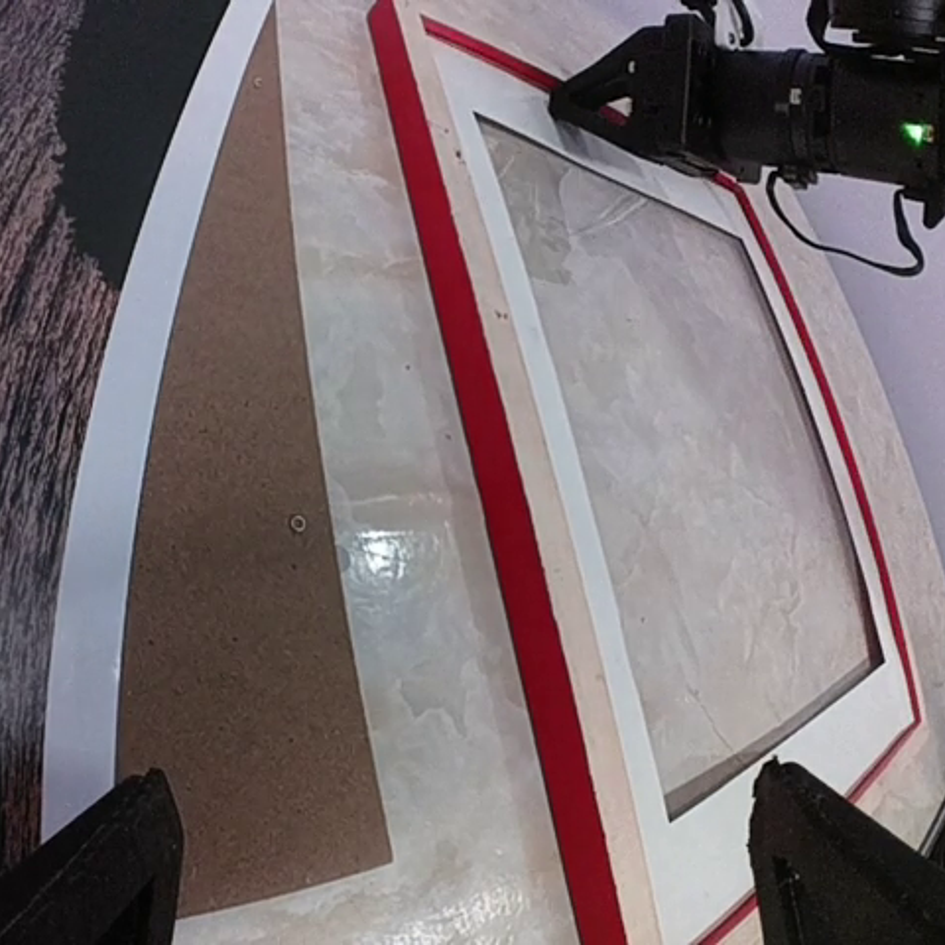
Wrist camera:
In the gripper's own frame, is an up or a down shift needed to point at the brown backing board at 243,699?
Down.
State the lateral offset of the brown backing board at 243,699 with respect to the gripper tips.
Left by 50 mm.
